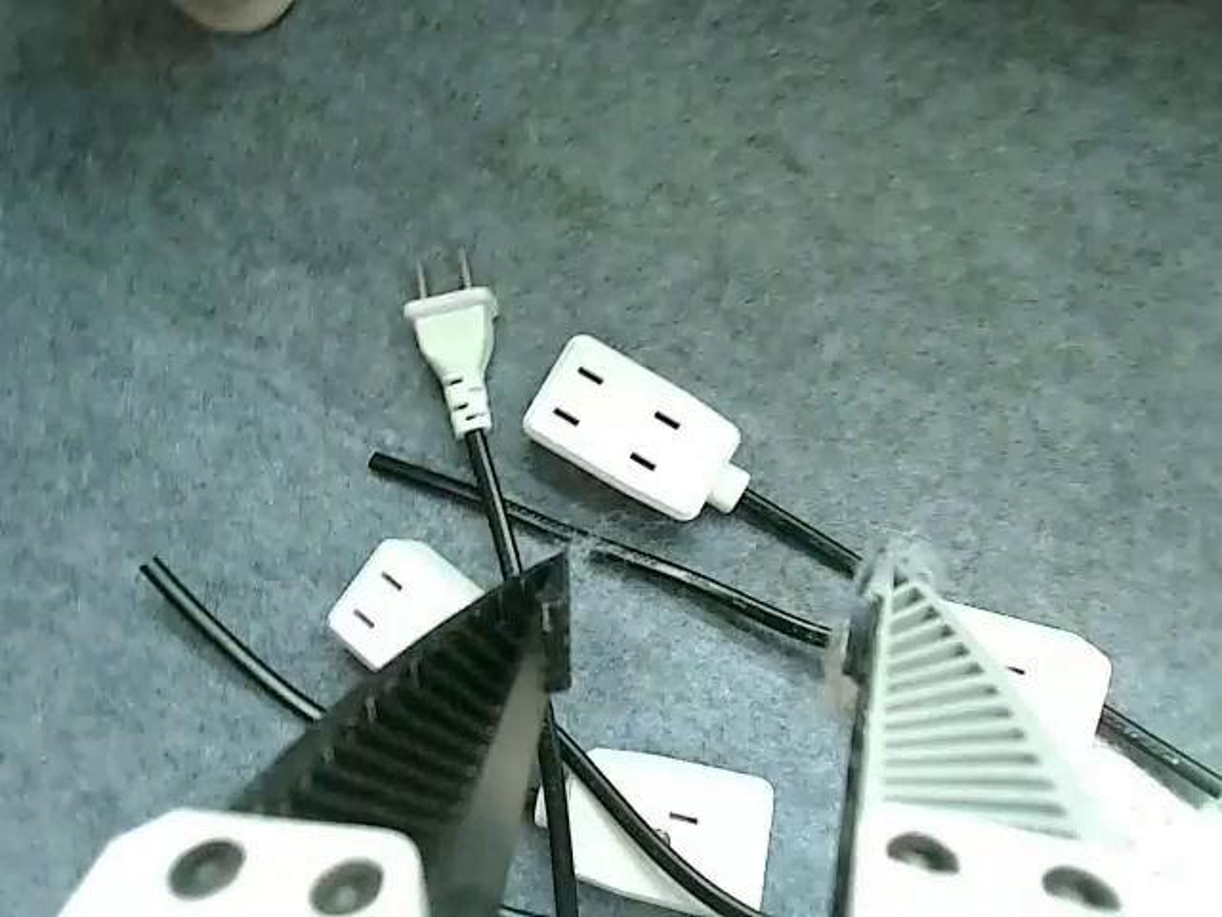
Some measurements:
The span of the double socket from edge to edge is 3.0 centimeters.
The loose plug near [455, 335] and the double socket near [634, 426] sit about 6.0 centimeters from each other.
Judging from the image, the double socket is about 5.3 centimeters long.
